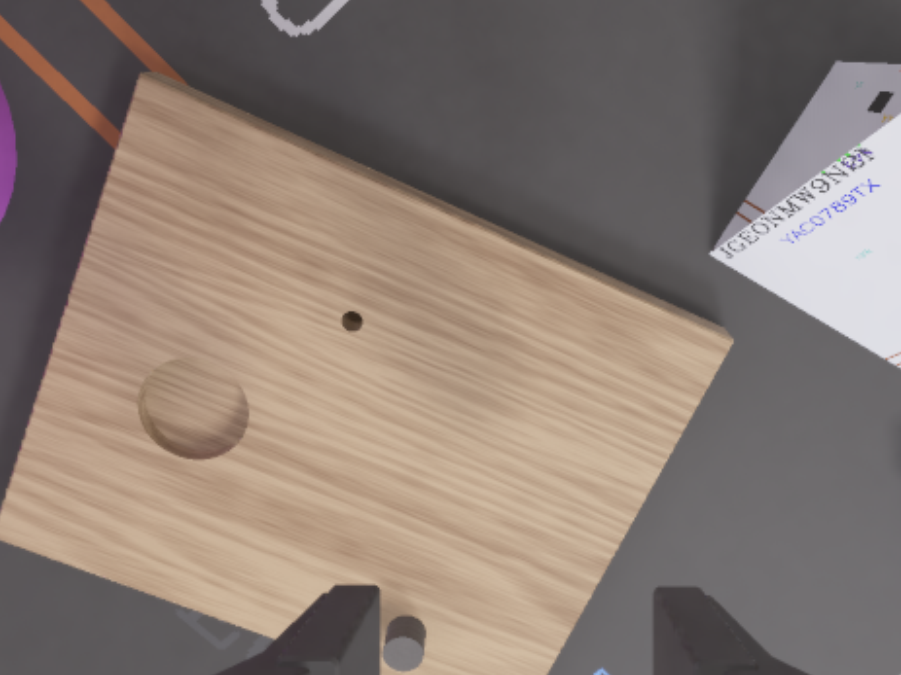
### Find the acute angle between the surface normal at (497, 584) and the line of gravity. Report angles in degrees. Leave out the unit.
0

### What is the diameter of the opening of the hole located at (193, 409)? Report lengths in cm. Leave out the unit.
2

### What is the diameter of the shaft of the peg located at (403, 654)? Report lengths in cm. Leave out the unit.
1

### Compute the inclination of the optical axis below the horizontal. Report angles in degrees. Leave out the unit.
72

